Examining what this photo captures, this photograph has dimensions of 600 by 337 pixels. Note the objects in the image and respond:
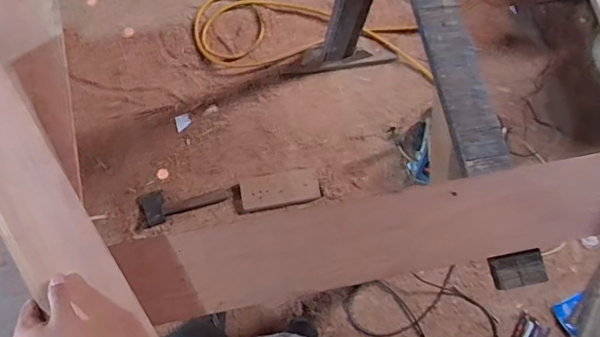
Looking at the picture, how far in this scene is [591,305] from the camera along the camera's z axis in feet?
2.19

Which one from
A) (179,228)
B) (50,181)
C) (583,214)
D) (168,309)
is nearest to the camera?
(50,181)

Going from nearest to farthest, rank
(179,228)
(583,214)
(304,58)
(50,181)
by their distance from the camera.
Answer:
(50,181)
(583,214)
(179,228)
(304,58)

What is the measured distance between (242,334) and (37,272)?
869 millimetres

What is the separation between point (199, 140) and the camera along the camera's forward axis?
5.045 ft

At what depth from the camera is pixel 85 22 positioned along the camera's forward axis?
154.4 cm

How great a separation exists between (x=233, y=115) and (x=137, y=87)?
0.34m

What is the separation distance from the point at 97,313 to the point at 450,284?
1127mm

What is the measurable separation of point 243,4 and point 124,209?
81.7 centimetres

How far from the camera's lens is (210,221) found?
1458 millimetres

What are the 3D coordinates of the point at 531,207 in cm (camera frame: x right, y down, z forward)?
(37.2, 6.5, 78.4)

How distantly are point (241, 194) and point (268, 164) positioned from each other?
130 mm

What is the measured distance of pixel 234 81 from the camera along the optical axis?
159.5 centimetres

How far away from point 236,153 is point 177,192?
230mm

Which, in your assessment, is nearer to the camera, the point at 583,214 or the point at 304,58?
the point at 583,214

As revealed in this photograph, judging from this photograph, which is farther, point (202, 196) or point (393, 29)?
point (393, 29)

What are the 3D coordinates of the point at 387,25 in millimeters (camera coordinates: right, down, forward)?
(300, -500, 1663)

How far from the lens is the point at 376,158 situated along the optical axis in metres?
1.51

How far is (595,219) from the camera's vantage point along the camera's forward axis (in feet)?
2.54

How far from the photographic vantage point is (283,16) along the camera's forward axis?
1640 mm

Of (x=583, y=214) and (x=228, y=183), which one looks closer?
(x=583, y=214)

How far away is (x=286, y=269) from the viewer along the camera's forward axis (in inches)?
26.87

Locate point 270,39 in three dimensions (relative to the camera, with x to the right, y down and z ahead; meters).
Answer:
(-0.108, -0.449, 1.627)
